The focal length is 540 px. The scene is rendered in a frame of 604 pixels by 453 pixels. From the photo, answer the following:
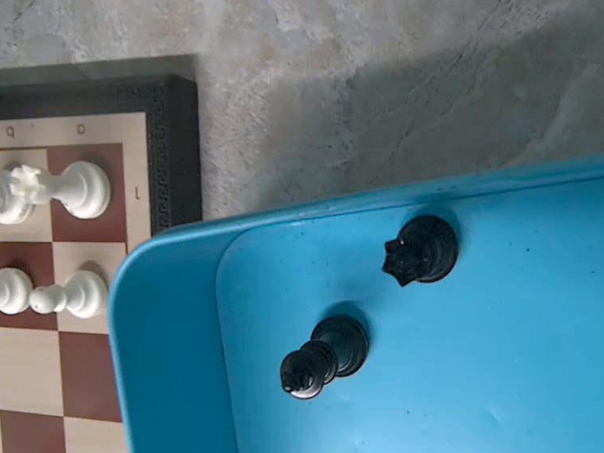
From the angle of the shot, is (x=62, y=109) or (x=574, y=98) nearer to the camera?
(x=574, y=98)

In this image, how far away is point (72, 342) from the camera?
0.208 m

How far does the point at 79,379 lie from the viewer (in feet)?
0.680

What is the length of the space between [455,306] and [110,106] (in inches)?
5.23

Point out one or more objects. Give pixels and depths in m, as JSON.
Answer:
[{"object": "blue tray", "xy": [158, 420], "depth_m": 0.157}]

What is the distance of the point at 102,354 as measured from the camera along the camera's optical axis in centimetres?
20.3

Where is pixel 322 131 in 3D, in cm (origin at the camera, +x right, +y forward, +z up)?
(0.8, 18.7, 2.8)

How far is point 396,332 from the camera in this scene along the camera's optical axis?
0.573 ft

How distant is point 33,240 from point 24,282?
0.015 meters

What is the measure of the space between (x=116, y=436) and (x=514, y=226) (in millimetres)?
158

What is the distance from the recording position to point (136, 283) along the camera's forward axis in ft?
0.497

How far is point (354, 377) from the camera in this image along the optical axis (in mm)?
180

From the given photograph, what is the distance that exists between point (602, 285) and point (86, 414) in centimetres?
18.5

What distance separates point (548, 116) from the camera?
16.0cm

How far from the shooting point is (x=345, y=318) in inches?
6.98

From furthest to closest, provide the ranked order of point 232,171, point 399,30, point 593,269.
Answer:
1. point 232,171
2. point 399,30
3. point 593,269

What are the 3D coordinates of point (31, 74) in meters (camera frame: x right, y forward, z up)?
(-0.101, 0.231, 0.052)

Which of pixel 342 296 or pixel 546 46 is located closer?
pixel 546 46
